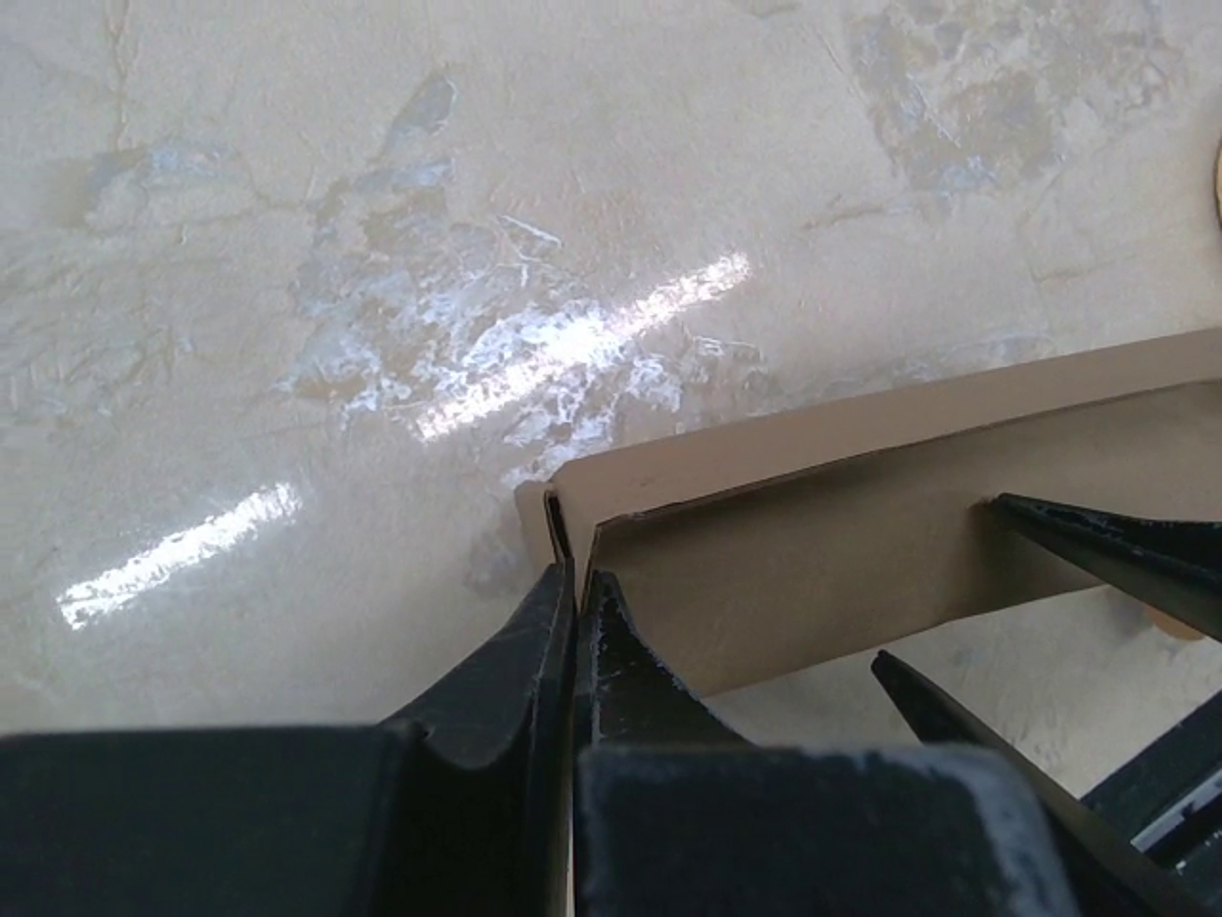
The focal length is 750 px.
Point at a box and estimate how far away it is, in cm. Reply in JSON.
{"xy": [774, 545], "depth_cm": 16.2}
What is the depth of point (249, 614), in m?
0.23
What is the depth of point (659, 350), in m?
0.26
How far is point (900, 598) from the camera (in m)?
0.17
